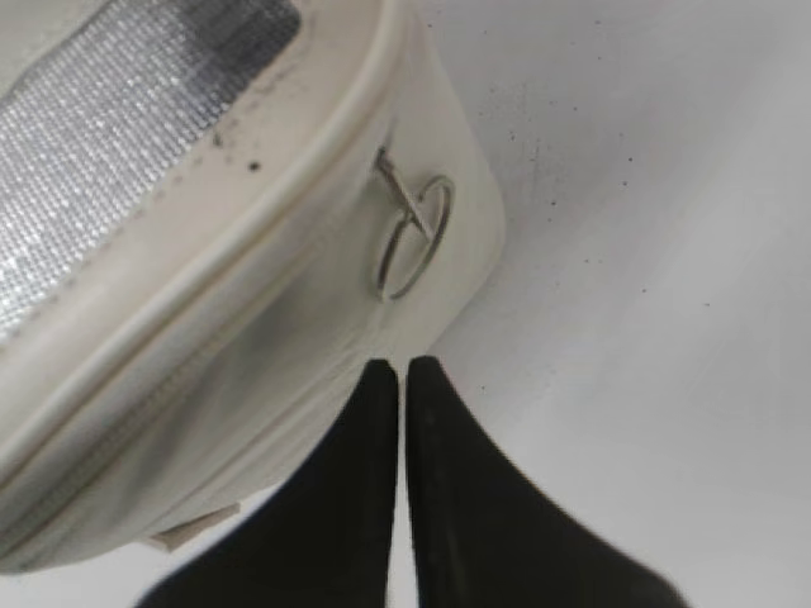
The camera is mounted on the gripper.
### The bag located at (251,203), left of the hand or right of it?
Left

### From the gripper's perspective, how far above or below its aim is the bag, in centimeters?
Up: 5 centimetres

